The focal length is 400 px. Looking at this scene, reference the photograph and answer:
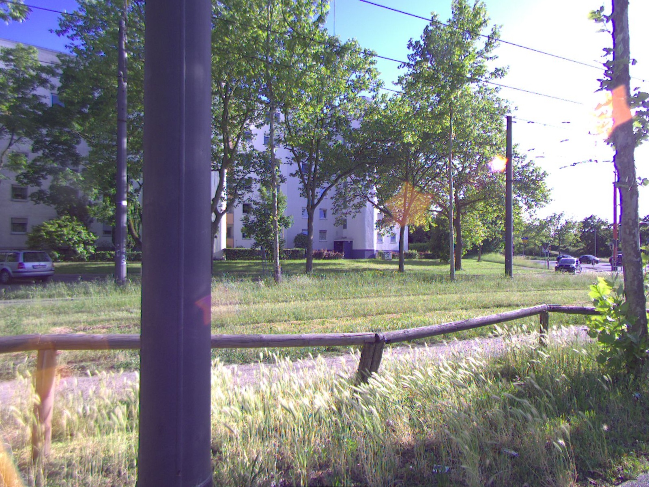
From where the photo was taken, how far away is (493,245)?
6705cm

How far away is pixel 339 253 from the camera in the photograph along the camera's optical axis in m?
48.4

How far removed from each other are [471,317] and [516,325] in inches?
34.0

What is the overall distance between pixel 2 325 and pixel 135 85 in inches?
265

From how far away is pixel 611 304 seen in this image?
4.30m

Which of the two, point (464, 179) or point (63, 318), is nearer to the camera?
point (63, 318)

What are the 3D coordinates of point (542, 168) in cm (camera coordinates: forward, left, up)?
(3144, -1738, 571)

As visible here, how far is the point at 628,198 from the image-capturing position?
13.9 feet

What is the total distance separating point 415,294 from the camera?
12.6 m

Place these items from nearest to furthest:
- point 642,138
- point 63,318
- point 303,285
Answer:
1. point 642,138
2. point 63,318
3. point 303,285

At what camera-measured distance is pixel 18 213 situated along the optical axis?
117 feet

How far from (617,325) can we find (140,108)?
4990mm

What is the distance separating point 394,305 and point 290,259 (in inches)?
1126

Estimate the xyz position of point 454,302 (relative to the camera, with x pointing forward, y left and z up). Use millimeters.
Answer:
(10325, -3405, -1483)

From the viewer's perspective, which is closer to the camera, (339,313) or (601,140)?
(601,140)

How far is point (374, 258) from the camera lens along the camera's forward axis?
43.6m

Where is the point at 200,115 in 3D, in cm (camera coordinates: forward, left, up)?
(202, 62, 61)

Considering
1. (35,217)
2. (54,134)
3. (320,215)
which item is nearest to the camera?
(54,134)

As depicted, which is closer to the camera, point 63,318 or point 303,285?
point 63,318

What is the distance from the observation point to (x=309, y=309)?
8803 millimetres

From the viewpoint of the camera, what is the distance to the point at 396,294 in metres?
12.5

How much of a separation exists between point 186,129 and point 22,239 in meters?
42.5

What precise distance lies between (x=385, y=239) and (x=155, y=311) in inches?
2059
